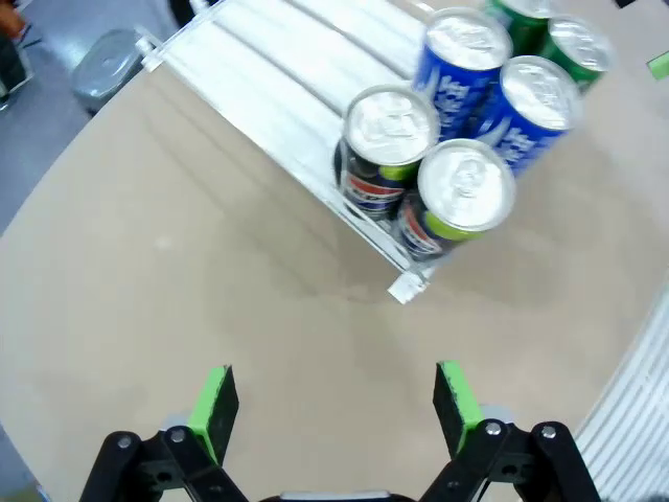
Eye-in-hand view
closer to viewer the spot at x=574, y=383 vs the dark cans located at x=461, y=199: dark cans located at x=461, y=199
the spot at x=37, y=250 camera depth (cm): 31.7
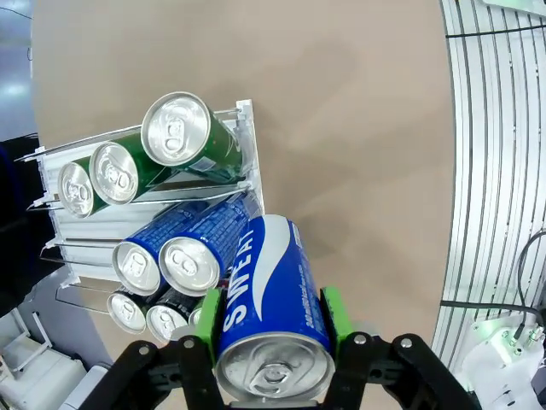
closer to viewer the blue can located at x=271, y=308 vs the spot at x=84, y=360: blue can located at x=271, y=308
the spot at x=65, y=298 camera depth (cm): 179.9
